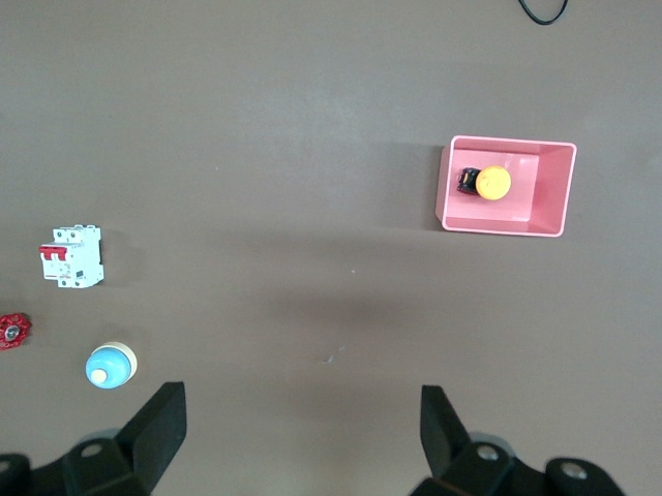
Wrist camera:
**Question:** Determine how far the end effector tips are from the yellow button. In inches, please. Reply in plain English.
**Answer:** From the end effector fingertips to the yellow button it is 14.5in.

